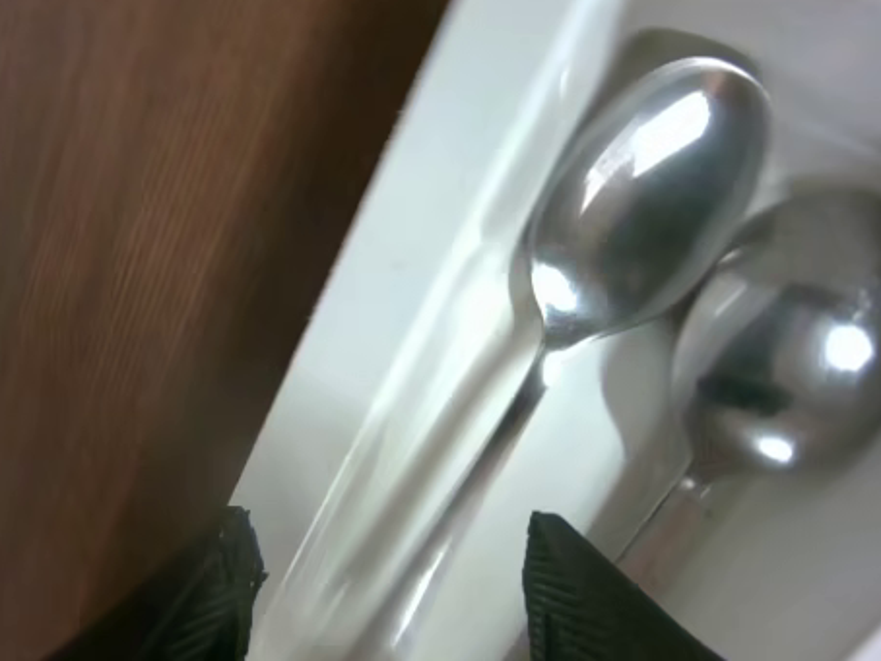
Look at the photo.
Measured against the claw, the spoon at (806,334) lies right.
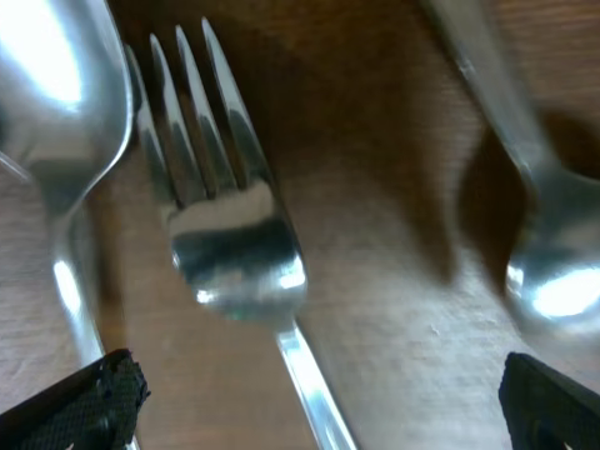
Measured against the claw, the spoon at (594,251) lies right.
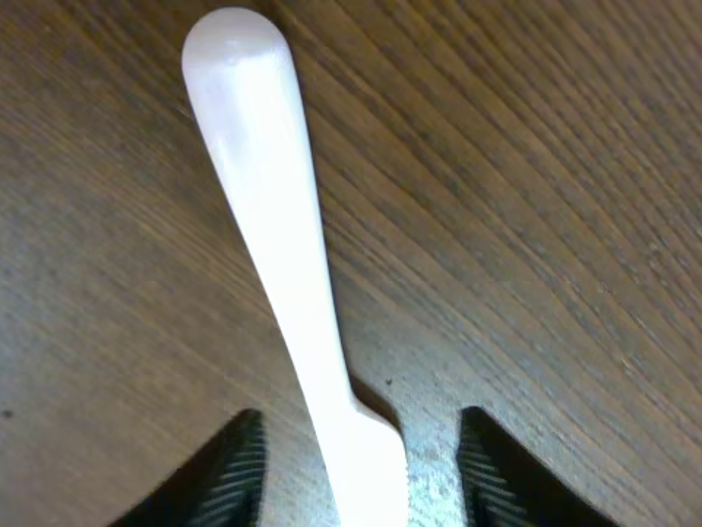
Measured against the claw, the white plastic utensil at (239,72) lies left.
